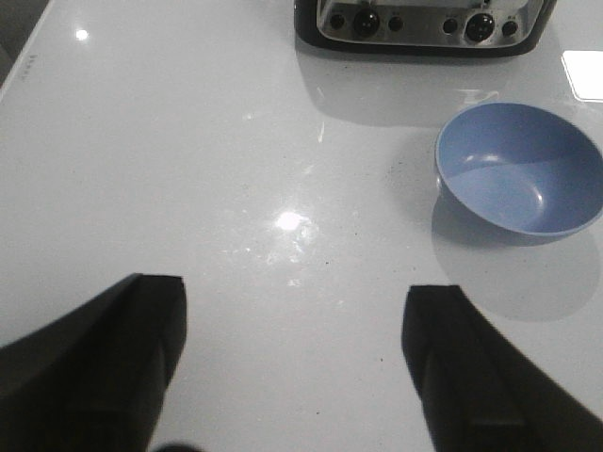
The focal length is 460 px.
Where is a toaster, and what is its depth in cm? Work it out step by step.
Pixel: (428, 27)
Edges: (296, 28), (544, 28)
Size in the image = 544 - 296 = 248 px
Actual size ≈ 25.5 cm
Distance = focal length * actual size / size in the image = 460 * 25.5 / 248 = 47.3 cm
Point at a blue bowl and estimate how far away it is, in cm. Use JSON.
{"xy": [520, 167], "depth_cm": 42.5}
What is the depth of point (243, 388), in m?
0.331
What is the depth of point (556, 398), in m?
0.074
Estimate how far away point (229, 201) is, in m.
0.417
